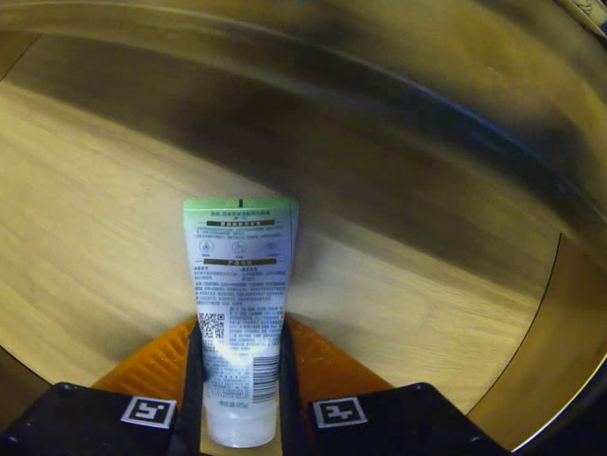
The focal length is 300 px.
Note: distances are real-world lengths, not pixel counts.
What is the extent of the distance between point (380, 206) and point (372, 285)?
49mm

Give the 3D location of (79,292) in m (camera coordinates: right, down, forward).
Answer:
(-0.123, 0.046, 0.133)

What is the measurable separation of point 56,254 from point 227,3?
242 mm

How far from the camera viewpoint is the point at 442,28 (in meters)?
0.202

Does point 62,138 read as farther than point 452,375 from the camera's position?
No

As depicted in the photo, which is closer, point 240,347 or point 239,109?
point 240,347

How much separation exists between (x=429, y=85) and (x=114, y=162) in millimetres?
217

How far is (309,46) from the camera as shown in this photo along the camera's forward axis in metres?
0.172

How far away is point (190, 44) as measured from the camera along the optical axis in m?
0.156

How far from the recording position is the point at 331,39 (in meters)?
0.176

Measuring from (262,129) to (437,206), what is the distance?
115mm

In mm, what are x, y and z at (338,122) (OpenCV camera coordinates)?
(22, -69, 166)

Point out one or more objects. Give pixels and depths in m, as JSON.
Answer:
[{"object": "white tube", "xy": [240, 302], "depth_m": 0.114}]

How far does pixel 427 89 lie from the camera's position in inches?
7.11

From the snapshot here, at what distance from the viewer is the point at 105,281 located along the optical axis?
0.449 ft

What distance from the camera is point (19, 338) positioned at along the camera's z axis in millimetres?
120

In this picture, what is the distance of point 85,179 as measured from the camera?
0.139m

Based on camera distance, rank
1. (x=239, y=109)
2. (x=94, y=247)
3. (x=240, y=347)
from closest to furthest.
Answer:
(x=240, y=347), (x=94, y=247), (x=239, y=109)
